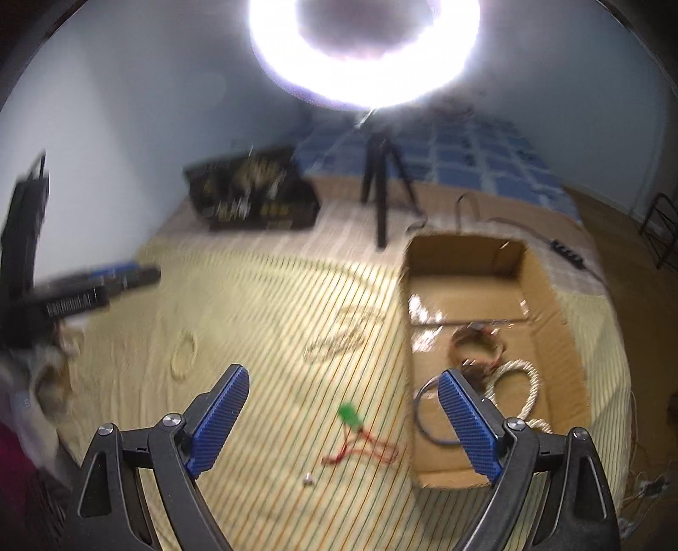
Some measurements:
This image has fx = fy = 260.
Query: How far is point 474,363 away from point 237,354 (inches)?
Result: 10.4in
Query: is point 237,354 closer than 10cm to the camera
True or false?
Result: false
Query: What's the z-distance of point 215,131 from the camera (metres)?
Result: 0.605m
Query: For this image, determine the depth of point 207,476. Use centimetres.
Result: 20.2cm
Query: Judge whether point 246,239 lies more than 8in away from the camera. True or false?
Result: true
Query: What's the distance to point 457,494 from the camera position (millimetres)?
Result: 168mm
